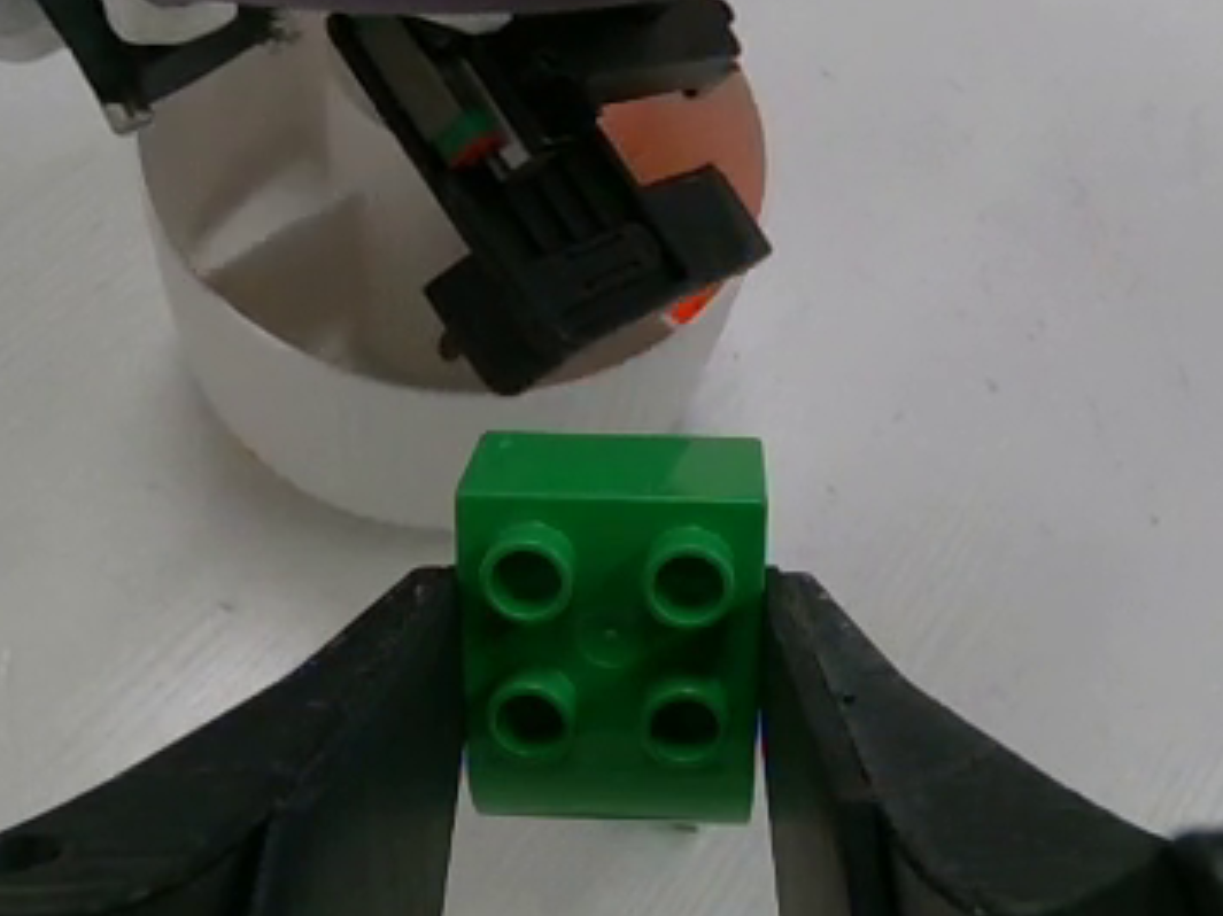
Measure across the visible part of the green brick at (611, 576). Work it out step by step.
Real span ≈ 4.1 cm
Edges: (605, 819), (615, 440)
Apparent span = √((615 − 605)² + (819 − 440)²) = 379 px
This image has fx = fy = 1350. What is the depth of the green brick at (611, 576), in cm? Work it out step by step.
Depth = focal length × real span / apparent span = 1350 × 4.1 / 379 = 14.6 cm
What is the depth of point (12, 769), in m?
0.32
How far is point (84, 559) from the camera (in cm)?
34.7
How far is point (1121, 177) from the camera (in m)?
0.48
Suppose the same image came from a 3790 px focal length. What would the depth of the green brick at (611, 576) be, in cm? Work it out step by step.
Depth = focal length × real span / apparent span = 3790 × 4.1 / 379 = 41.0 cm
